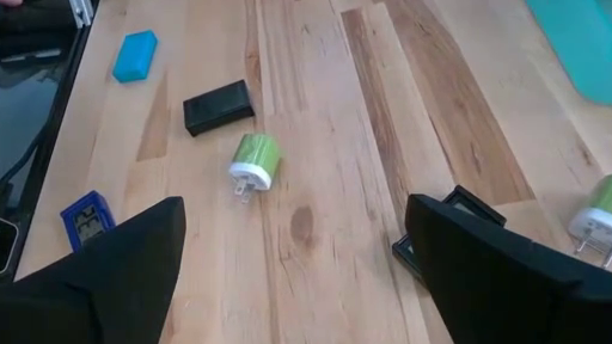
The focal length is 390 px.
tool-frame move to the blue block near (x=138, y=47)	156 millimetres left / 5 millimetres up / 349 millimetres forward
